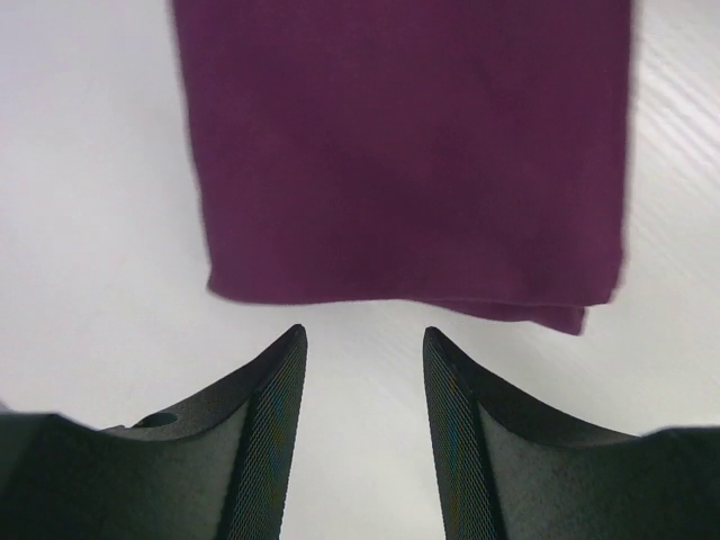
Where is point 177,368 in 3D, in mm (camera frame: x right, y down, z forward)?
(-145, 73, 333)

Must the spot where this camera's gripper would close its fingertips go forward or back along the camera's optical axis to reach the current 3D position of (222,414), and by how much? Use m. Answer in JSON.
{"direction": "back", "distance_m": 0.076}

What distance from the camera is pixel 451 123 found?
20.6 cm

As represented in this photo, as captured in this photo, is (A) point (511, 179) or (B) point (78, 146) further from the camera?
(B) point (78, 146)

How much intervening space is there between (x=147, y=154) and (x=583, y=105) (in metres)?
0.256

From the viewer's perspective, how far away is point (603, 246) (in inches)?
8.47

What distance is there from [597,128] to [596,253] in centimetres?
5.9

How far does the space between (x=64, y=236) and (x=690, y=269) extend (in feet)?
1.334

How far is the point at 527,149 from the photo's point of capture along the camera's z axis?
0.205 meters

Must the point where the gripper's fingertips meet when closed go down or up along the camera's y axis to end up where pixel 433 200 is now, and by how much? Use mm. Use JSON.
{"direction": "up", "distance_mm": 57}

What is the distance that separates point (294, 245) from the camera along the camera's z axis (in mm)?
242

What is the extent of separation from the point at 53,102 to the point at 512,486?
0.355 meters

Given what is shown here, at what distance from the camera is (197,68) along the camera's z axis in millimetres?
225

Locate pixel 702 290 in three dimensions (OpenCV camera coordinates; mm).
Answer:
(180, 9, 233)

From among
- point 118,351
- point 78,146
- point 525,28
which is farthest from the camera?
point 118,351

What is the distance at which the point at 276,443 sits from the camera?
100 millimetres

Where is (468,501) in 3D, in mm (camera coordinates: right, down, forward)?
(19, 44, 83)

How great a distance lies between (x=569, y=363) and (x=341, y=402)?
0.151m

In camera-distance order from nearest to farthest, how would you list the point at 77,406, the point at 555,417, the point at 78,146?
the point at 555,417
the point at 78,146
the point at 77,406

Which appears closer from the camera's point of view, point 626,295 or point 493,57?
point 493,57

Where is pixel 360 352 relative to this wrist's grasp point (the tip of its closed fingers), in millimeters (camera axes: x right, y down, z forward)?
(-4, 32, 143)

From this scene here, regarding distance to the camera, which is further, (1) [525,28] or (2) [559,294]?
(2) [559,294]

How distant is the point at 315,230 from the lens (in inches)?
9.32

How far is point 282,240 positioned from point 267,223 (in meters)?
0.012

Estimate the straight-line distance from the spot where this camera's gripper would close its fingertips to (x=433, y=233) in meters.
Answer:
0.093

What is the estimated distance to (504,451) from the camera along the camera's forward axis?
6.2cm

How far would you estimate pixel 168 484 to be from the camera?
52 mm
